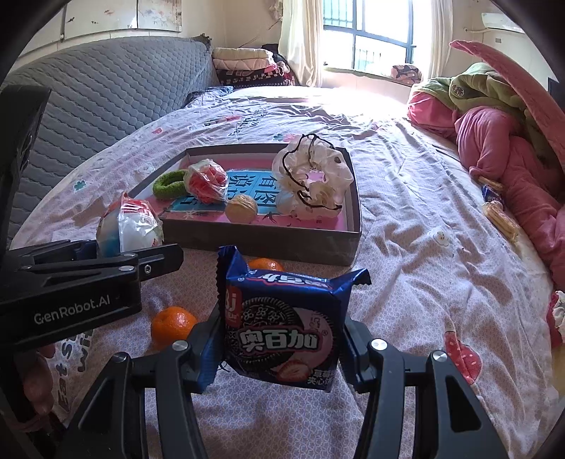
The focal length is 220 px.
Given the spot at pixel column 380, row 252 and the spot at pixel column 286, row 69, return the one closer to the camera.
The spot at pixel column 380, row 252
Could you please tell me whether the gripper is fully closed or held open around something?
Open around a packet
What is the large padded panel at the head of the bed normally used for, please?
Leaning back against
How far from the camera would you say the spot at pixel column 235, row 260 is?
9.6 centimetres
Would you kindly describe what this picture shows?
A black gripper holds a dark blue snack packet above a bed, where there are oranges and a shallow box containing several small items, with a window in the background.
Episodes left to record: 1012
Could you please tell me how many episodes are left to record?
There are 1012 episodes left to record.
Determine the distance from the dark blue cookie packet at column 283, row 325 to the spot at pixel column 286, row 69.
238.9 centimetres
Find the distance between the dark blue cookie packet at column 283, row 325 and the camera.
8.7 centimetres
